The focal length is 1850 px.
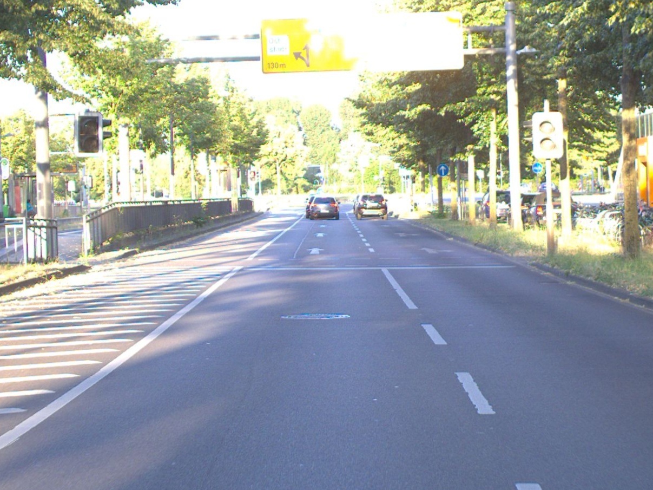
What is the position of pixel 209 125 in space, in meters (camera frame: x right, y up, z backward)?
(-4.62, 4.70, -73.51)

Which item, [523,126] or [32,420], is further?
[523,126]

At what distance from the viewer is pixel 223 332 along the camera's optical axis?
19.9 metres

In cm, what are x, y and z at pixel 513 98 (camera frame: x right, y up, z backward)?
(647, 504, -6397)

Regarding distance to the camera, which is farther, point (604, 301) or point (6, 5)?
point (6, 5)

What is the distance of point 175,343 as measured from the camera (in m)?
18.4

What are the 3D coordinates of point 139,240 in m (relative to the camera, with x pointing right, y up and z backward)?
(-4.90, 0.12, -48.87)

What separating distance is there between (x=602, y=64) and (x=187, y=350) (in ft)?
87.3

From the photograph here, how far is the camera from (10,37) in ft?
113

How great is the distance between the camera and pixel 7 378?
49.6 feet

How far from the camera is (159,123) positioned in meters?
62.3

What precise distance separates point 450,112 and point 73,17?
44.4 m

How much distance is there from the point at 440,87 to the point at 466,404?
52.2 meters

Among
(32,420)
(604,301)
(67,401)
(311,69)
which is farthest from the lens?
(311,69)

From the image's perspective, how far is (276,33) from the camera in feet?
191

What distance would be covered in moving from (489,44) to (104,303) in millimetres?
39587

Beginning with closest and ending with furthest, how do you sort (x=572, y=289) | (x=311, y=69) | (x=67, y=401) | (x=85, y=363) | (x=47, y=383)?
(x=67, y=401)
(x=47, y=383)
(x=85, y=363)
(x=572, y=289)
(x=311, y=69)

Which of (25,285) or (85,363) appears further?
(25,285)

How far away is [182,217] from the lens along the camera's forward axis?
63750 millimetres

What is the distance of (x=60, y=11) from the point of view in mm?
32653

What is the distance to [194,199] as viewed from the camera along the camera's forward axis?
68.3 metres

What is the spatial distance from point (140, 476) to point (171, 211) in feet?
163

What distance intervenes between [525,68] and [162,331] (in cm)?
4491
